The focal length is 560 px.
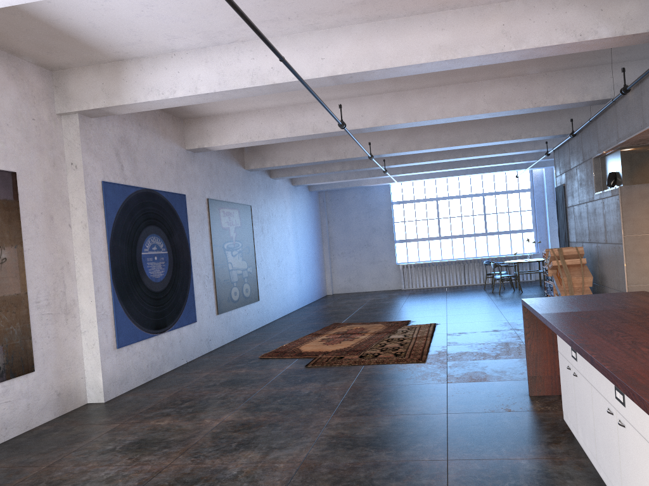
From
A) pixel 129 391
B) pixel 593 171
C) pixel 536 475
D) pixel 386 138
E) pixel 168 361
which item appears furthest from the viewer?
pixel 386 138

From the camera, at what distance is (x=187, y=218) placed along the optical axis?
9.30 m

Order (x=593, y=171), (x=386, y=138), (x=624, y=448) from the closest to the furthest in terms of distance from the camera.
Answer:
(x=624, y=448) → (x=593, y=171) → (x=386, y=138)

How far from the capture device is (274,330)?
11640mm

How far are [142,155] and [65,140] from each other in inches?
54.9

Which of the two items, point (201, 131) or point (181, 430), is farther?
point (201, 131)

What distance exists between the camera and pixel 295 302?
603 inches

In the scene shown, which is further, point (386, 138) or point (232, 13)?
point (386, 138)

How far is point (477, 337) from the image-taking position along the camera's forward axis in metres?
8.92

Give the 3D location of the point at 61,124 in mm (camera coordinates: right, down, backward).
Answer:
(-3425, -1563, -6689)

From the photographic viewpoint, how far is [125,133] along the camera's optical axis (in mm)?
7646

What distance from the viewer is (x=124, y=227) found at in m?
7.42

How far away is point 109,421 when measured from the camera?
5.88 meters

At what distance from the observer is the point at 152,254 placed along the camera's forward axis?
8.07 meters

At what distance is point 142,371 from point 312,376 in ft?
7.74

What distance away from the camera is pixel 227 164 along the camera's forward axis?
11194 mm

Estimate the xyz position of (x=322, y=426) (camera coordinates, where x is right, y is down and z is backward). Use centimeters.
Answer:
(-23, 157, -512)

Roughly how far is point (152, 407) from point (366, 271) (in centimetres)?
1334

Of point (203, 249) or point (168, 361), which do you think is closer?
point (168, 361)

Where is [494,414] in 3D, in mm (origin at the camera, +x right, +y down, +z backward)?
(1313, 1439, -5056)

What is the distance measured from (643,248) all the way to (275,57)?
5.58 meters

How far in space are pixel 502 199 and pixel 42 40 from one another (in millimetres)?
15246

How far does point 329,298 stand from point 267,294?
16.7ft
